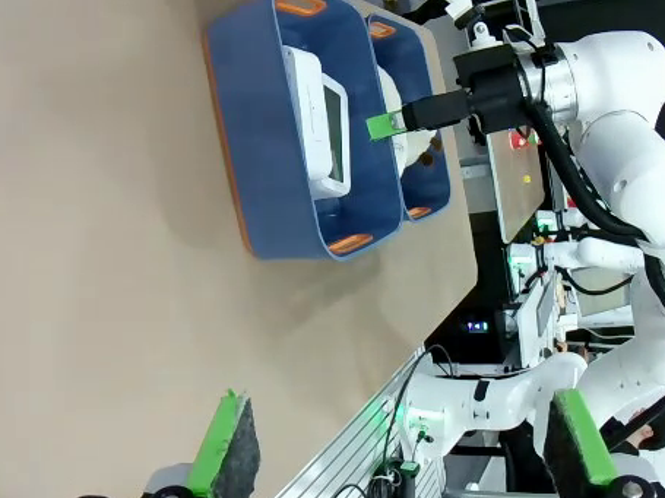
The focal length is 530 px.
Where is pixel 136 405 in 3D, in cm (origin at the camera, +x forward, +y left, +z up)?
(39.5, 15.9, -12.4)

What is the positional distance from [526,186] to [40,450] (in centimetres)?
235.1

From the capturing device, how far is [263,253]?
52.9cm

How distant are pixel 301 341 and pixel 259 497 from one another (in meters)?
0.18

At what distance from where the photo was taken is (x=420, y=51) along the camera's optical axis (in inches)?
30.47

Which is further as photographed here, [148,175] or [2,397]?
[148,175]

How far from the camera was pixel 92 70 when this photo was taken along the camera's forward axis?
1.257ft

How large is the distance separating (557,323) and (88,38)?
2.63m

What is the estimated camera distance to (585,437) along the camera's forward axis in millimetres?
103

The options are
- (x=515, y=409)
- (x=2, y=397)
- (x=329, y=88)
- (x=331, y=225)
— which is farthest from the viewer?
(x=515, y=409)

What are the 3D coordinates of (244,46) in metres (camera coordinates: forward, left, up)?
(0.470, 0.085, 0.190)

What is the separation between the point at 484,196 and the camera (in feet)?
8.08

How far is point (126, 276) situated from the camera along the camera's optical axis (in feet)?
1.32

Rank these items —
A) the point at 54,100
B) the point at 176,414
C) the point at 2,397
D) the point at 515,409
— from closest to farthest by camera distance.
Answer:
the point at 2,397, the point at 54,100, the point at 176,414, the point at 515,409

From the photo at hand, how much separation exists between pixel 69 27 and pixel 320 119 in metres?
0.26

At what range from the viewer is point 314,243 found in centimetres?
48.2

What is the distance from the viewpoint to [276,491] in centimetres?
52.4

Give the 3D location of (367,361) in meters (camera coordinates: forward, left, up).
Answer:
(0.720, -0.047, -0.155)

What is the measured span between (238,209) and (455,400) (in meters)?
0.73

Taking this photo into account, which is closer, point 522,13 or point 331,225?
point 331,225

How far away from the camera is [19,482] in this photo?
11.63 inches

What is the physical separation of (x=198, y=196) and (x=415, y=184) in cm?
43.5

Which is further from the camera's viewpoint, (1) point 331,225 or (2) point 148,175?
(1) point 331,225
